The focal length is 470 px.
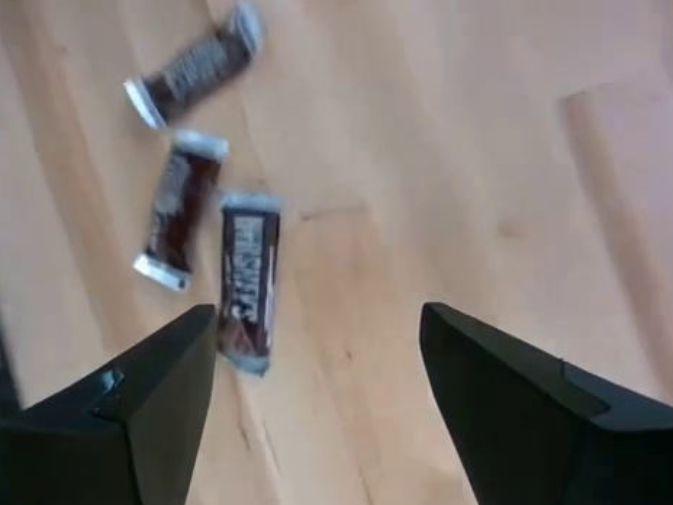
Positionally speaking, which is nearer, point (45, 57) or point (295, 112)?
point (295, 112)

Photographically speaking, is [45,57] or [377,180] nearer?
[377,180]

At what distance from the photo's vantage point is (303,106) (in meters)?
0.228

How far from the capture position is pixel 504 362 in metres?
0.079

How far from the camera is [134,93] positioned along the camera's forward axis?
0.234m

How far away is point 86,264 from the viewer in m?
0.252

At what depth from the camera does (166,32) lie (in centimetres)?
23.8

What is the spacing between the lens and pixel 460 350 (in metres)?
0.091

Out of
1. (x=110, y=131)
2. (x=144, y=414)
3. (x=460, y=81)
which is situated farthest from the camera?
(x=110, y=131)

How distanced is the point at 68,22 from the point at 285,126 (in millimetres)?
143

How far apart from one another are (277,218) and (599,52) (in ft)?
0.507

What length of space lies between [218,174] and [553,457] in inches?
8.01

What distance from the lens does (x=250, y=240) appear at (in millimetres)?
228

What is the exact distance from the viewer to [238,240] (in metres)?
0.230

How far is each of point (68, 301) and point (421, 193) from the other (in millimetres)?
202

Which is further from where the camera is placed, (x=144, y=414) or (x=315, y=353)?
(x=315, y=353)

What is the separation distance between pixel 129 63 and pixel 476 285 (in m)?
0.211

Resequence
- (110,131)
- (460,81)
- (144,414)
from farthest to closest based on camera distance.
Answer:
(110,131) > (460,81) > (144,414)

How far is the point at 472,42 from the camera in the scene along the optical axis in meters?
0.215

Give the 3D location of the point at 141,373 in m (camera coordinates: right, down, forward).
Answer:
(-0.030, 0.018, 0.069)

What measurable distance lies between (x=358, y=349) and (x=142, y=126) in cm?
16.2

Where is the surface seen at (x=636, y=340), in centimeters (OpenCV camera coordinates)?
(12.4, 3.7, 21.0)

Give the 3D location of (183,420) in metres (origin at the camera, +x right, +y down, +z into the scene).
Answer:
(-0.026, 0.029, 0.079)
